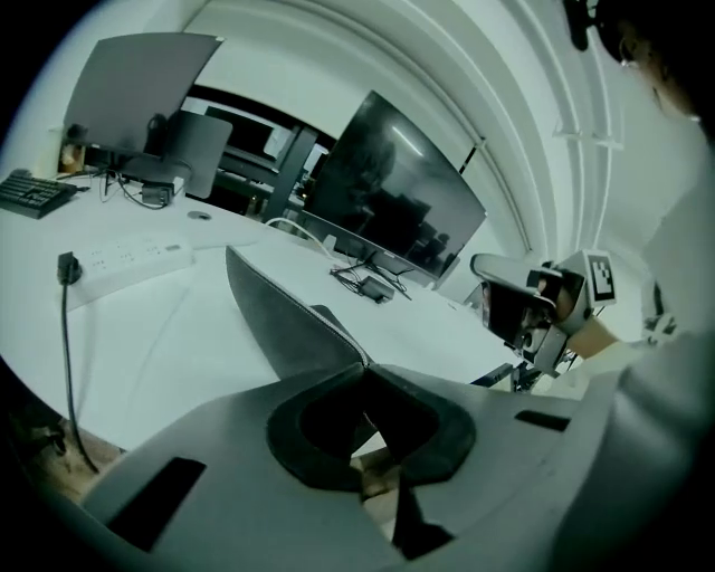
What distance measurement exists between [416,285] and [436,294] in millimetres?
195

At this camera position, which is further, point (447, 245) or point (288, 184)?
point (288, 184)

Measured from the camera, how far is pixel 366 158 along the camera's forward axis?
356mm

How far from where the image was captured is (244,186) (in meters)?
0.65

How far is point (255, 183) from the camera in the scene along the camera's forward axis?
0.66 meters

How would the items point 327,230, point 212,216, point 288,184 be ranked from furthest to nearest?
point 288,184 → point 327,230 → point 212,216

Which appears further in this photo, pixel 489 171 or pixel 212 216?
pixel 489 171

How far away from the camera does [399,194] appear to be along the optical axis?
1.432 feet

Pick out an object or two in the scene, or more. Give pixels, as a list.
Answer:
- mat [279, 318]

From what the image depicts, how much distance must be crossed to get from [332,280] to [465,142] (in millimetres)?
1176

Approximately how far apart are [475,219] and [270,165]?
91.9 centimetres

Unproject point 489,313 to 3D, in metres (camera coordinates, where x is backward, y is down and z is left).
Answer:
(-0.182, 0.037, -0.166)

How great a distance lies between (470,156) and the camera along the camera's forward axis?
81.3 cm

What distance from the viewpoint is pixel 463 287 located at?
1.54m

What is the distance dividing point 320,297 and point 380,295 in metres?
0.17

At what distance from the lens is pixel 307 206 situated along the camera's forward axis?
0.39 metres

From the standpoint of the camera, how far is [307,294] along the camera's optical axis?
0.33 meters

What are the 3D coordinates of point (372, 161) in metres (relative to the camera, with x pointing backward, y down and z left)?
(-0.364, -0.307, -0.034)
